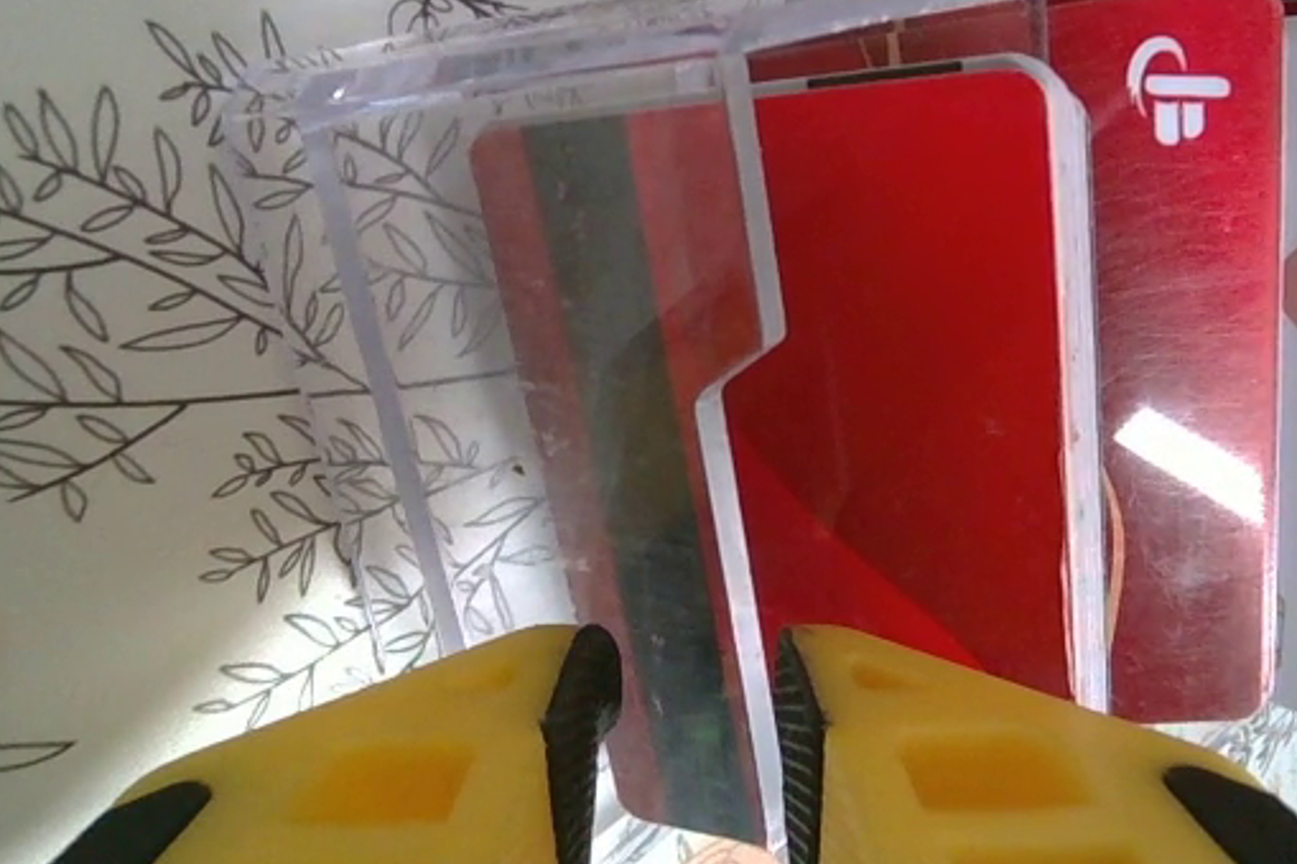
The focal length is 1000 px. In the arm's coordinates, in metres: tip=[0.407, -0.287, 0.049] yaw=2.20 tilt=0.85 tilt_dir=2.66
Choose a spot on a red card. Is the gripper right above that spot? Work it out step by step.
Red card: pixel (916, 381)
Going straight down, the gripper lands at: (685, 668)
Error right in the image ≈ 0.011 m
Error up in the image ≈ 0.028 m
Image right, in the arm's axes = (cos(yaw), sin(yaw)) = (cos(2.20), sin(2.20)) = (-0.589, 0.808)
Image up, in the arm's axes = (-sin(yaw), cos(yaw)) = (-0.808, -0.589)
Move = error right × image right + error up × image up = 0.011 × (-0.589, 0.808) + 0.028 × (-0.808, -0.589) = (-0.029, -0.008) m
Goal = tip + move = (0.407, -0.287) + (-0.029, -0.008) = (0.378, -0.295) m
Distance to move = √((-0.029)² + (-0.008)²) = 0.030 m
Lined up (within 0.02 m)? 0.030 ≥ 0.02, so no
